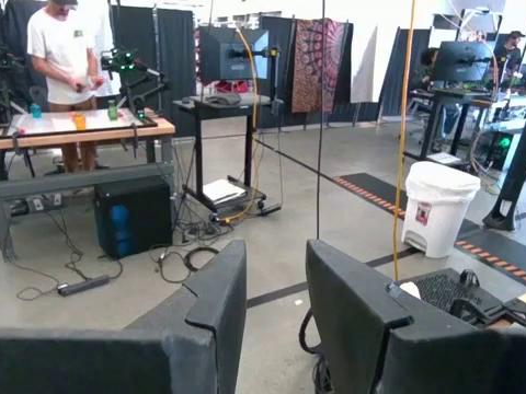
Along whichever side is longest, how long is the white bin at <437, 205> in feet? 2.0
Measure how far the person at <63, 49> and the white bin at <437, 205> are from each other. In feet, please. 9.2
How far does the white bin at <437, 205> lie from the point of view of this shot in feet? 7.9
